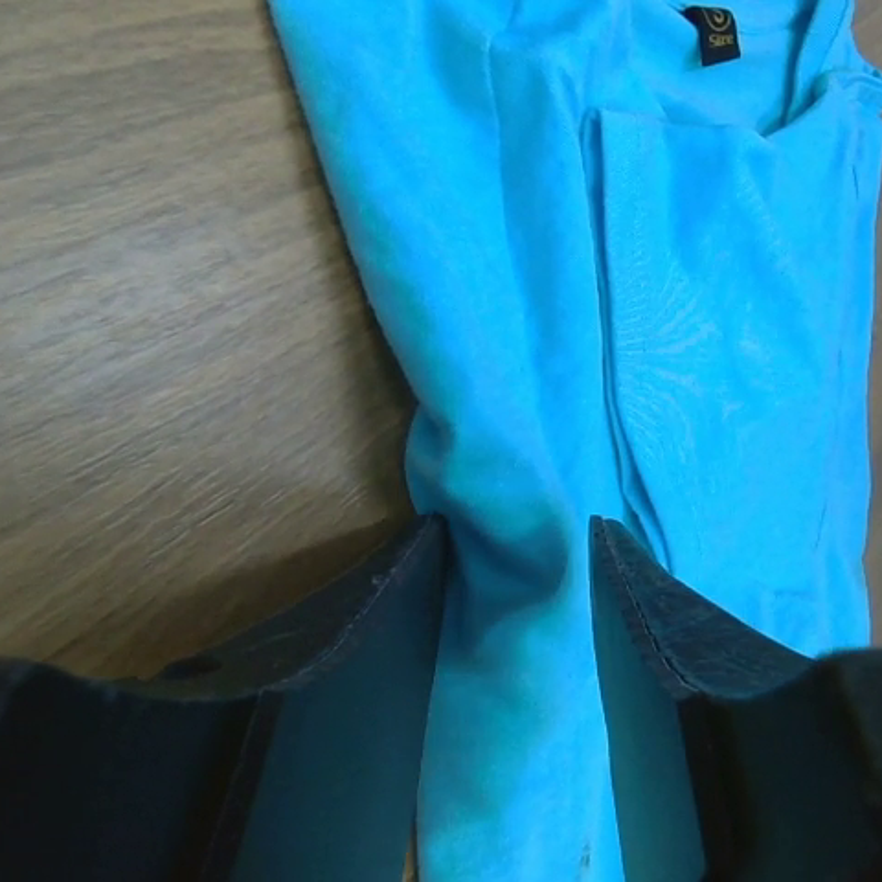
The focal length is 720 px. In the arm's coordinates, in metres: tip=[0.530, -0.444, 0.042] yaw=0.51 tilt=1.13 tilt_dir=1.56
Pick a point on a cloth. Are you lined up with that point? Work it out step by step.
Cloth: at (609, 234)
Where the gripper would land if lowered straight down: (515, 529)
Error right in the picture: about 0.029 m
Error up in the picture: about 0.068 m
Picture right, in the arm's axes = (cos(yaw), sin(yaw)) = (cos(0.51), sin(0.51)) = (0.873, 0.488)
Picture up, in the arm's axes = (-sin(yaw), cos(yaw)) = (-0.488, 0.873)
Move = error right * picture right + error up * picture up = 0.029 * (0.873, 0.488) + 0.068 * (-0.488, 0.873) = (-0.008, 0.074) m
Target = tip + move = (0.530, -0.444) + (-0.008, 0.074) = (0.522, -0.370) m
Length of the move = sqrt((-0.008)^2 + 0.074^2) = 0.074 m
Lined up (within 0.02 m)? 0.074 >= 0.02, so no
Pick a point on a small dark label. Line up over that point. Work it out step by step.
Small dark label: at (712, 35)
Where the gripper would land if lowered straight down: (515, 529)
Error right in the picture: about 0.076 m
Error up in the picture: about 0.135 m
Picture right, in the arm's axes = (cos(yaw), sin(yaw)) = (cos(0.51), sin(0.51)) = (0.873, 0.488)
Picture up, in the arm's axes = (-sin(yaw), cos(yaw)) = (-0.488, 0.873)
Move = error right * picture right + error up * picture up = 0.076 * (0.873, 0.488) + 0.135 * (-0.488, 0.873) = (0.000, 0.155) m
Target = tip + move = (0.530, -0.444) + (0.000, 0.155) = (0.530, -0.289) m
Length of the move = sqrt(0.000^2 + 0.155^2) = 0.155 m
Lined up already (within 0.02 m)? 0.155 >= 0.02, so no
